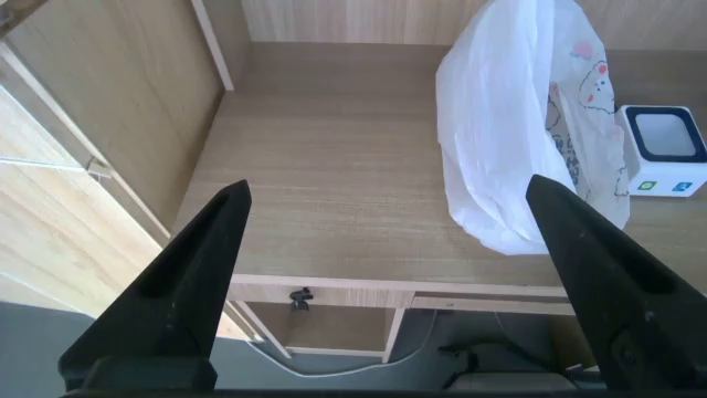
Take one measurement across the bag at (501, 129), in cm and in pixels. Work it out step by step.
Physical size ≈ 22.7 cm
Endpoints: (437, 139), (618, 113)
Apparent size = √((618 − 437)² + (139 − 113)²) = 183 px
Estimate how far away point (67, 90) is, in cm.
31.9
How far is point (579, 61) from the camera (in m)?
0.48
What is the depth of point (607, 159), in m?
0.43
